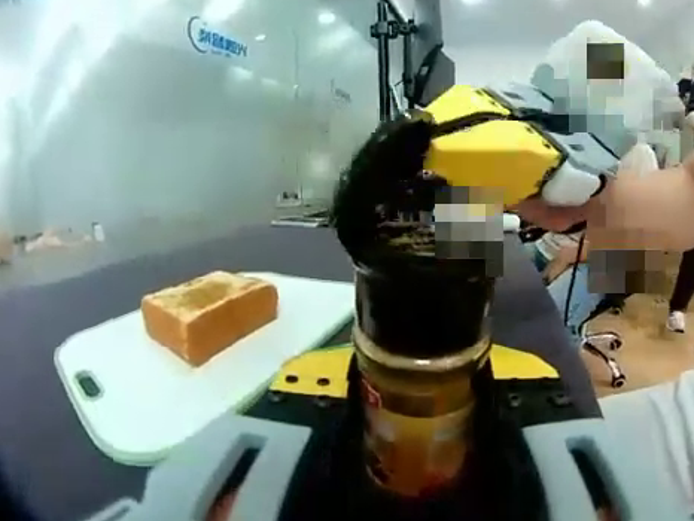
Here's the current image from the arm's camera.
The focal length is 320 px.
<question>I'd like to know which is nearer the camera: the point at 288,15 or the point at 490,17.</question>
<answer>point at 288,15</answer>
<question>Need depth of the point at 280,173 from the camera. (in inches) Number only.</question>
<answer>40.8</answer>
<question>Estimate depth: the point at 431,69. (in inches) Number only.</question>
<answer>27.6</answer>
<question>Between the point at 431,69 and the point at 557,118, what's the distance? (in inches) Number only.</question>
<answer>28.6</answer>
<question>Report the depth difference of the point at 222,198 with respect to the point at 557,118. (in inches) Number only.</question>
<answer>26.9</answer>
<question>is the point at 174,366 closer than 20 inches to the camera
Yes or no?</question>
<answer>Yes.</answer>
